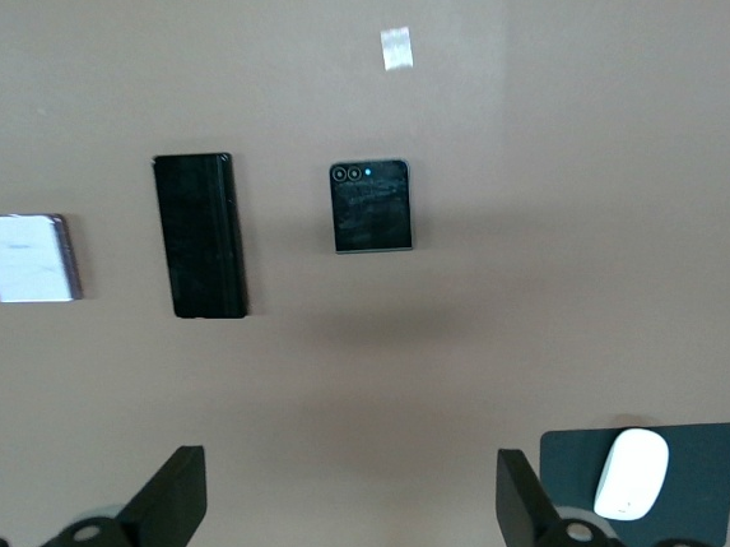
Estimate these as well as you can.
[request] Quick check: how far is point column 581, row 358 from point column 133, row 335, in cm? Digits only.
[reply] 45.5
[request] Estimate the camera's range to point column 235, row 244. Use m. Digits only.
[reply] 0.469
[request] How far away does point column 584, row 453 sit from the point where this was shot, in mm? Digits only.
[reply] 512
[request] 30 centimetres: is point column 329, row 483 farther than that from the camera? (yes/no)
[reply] yes
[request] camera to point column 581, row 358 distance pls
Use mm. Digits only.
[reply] 483
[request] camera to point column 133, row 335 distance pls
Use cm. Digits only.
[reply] 51.2
